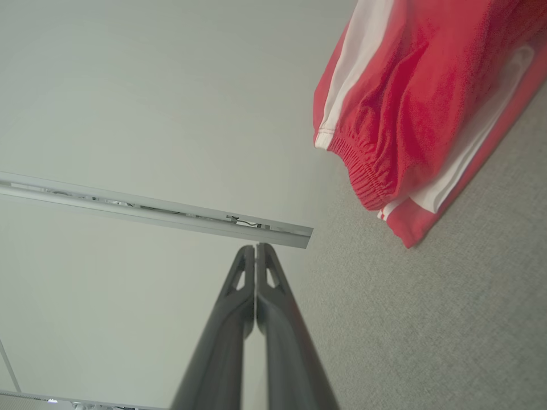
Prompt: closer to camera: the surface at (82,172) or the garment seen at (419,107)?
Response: The garment seen at (419,107).

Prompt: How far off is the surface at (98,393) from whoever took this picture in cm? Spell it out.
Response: Ninety-seven centimetres.

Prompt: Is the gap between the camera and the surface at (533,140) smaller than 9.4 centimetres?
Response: No.

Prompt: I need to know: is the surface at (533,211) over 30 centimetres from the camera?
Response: No.

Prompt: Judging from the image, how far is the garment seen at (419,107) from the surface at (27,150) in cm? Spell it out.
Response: Eighty-three centimetres.

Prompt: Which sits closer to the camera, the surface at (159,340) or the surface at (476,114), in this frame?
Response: The surface at (476,114).

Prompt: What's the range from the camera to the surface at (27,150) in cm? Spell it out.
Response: Sixty-five centimetres.

